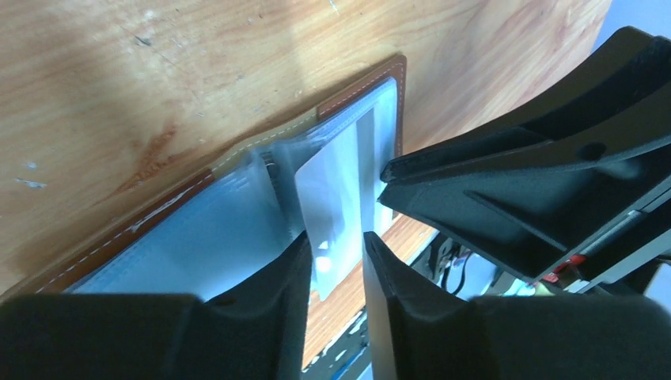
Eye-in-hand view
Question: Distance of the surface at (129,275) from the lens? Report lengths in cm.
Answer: 9.6

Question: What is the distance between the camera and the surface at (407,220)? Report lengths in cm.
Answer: 25.3

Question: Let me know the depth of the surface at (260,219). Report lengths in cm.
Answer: 12.6

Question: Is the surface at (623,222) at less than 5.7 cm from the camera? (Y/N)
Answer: N.

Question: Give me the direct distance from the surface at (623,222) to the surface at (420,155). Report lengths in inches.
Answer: 3.3

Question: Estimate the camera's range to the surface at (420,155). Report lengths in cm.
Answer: 15.9

